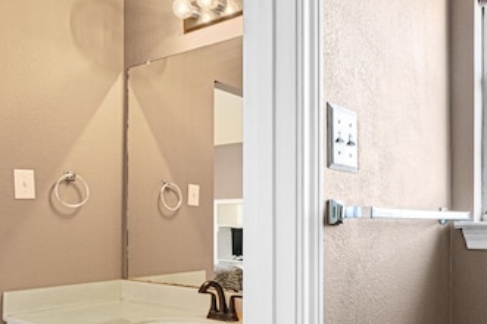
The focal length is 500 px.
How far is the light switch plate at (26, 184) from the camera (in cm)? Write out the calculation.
Edges: (24, 169), (24, 199)
True size ~ 13.0 cm
Size in pixels = 199 - 169 = 30 px
Depth = focal length * true size / size in pixels = 500 * 13.0 / 30 = 216.7 cm
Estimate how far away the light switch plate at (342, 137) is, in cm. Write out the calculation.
Edges: (342, 106), (343, 170)
True size ~ 13.3 cm
Size in pixels = sqrt((343 - 342)**2 + (170 - 106)**2) = 64 px
Depth = focal length * true size / size in pixels = 500 * 13.3 / 64 = 103.9 cm
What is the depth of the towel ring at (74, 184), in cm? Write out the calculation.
Edges: (70, 170), (70, 210)
True size ~ 18.4 cm
Size in pixels = 210 - 170 = 40 px
Depth = focal length * true size / size in pixels = 500 * 18.4 / 40 = 230.0 cm
